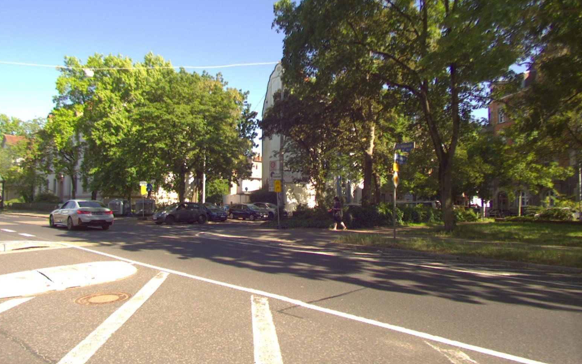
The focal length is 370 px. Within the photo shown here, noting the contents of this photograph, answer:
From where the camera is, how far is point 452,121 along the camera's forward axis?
15701 millimetres

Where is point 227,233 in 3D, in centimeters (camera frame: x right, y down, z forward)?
(-330, 258, 1890)

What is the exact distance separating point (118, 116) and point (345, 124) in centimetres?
2482

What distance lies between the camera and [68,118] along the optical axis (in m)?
38.8

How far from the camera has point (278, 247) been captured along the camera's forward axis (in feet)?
42.8

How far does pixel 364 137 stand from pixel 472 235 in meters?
8.54

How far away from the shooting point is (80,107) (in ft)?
144

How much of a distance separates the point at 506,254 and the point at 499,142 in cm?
2614

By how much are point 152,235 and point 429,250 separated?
11.3m

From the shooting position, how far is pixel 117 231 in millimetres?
18698

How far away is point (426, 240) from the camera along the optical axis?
14549 millimetres

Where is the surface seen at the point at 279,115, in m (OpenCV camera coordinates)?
(-0.72, -4.00, 23.35)

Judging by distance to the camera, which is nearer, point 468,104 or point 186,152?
point 468,104

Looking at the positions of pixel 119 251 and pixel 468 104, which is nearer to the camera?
pixel 119 251

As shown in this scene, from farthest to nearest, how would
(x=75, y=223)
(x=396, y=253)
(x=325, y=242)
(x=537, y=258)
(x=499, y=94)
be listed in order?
(x=499, y=94), (x=75, y=223), (x=325, y=242), (x=396, y=253), (x=537, y=258)

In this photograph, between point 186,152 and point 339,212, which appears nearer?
point 339,212

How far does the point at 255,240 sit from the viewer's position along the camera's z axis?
15.7m

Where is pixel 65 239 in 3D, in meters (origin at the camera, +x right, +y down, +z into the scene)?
(-8.58, 2.12, 13.53)

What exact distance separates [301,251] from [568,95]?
12.5 metres

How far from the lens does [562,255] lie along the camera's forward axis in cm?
1022

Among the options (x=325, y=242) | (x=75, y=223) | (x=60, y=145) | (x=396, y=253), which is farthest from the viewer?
(x=60, y=145)

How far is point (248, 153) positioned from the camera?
41.6m

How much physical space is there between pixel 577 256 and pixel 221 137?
911 inches
